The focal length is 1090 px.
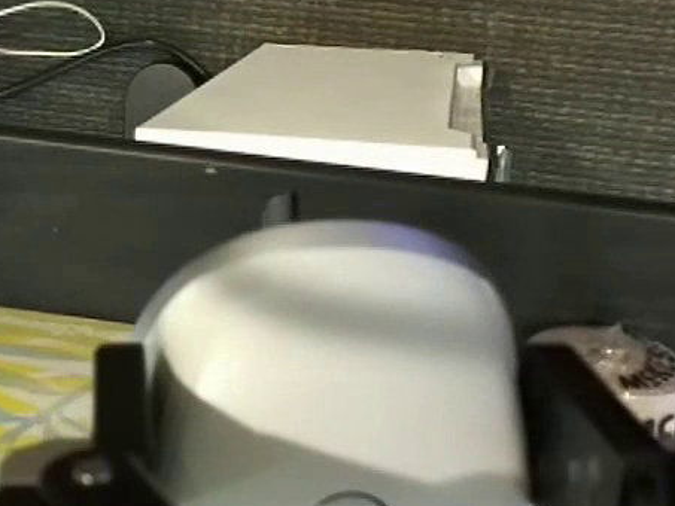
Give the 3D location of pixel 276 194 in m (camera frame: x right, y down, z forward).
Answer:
(-0.021, -0.019, 0.365)

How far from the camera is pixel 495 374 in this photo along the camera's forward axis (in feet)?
0.53

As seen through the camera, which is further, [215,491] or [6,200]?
[6,200]

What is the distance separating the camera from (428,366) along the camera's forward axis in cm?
15.7

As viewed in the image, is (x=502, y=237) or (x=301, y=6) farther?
(x=301, y=6)

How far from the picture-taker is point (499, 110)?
1.06 m

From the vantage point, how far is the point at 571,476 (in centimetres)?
15.3

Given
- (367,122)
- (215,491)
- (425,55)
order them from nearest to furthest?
(215,491)
(367,122)
(425,55)

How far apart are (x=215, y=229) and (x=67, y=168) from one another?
56 mm

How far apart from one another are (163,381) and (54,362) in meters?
0.19

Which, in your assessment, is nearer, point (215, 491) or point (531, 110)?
point (215, 491)

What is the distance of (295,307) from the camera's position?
0.511ft

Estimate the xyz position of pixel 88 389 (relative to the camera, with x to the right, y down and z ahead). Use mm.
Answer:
(-74, 41, 320)

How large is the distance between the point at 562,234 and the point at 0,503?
26.4 centimetres

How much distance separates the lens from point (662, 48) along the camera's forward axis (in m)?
1.03

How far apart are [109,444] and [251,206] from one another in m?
0.24

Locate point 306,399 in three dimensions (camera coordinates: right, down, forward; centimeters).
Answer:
(-0.5, 2.0, 15.1)

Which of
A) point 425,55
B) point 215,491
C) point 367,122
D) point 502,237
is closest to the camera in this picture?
point 215,491

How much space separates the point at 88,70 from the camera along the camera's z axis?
3.541ft

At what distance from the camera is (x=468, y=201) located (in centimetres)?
36.0

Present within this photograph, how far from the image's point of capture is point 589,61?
3.402 ft

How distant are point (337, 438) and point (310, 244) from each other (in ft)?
0.10
